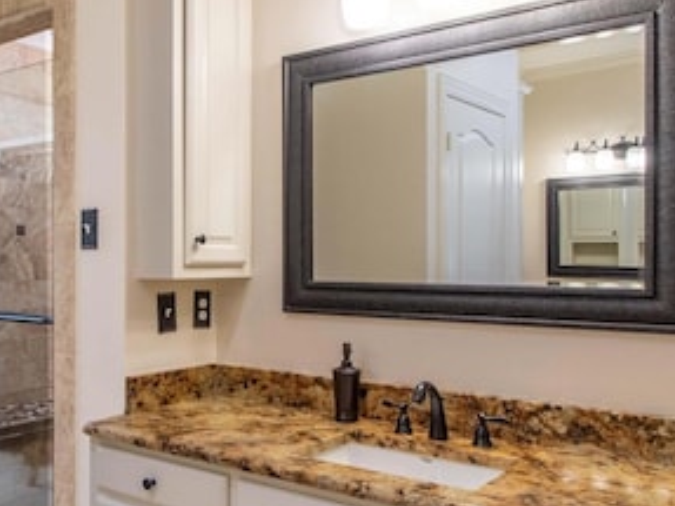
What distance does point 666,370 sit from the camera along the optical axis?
1836 mm

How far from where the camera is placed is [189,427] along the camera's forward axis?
195 centimetres

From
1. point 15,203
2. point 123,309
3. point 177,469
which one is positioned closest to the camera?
point 177,469

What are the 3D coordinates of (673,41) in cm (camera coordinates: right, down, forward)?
(74, -47, 183)

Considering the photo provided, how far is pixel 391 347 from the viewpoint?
219 cm

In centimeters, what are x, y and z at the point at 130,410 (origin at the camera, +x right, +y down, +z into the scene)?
(-64, 49, 211)

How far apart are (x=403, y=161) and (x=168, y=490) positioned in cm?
116

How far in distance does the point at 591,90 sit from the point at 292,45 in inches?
36.0

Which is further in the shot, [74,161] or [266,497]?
[74,161]

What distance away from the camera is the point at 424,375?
213 cm

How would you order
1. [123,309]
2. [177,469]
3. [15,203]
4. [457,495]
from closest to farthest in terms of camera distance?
[457,495]
[177,469]
[123,309]
[15,203]

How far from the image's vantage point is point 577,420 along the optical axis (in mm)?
1922

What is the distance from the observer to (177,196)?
211cm

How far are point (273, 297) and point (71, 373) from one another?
2.35 ft

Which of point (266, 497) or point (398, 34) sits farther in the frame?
point (398, 34)

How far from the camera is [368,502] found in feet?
5.02

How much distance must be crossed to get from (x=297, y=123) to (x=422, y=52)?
435 millimetres

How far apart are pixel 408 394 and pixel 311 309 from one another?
0.40 m

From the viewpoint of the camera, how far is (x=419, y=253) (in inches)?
84.6

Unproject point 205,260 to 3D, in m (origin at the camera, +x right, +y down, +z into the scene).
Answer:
(-0.42, 0.02, 2.21)

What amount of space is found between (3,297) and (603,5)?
2.20 m

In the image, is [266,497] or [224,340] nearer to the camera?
[266,497]

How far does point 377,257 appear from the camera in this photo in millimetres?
2202
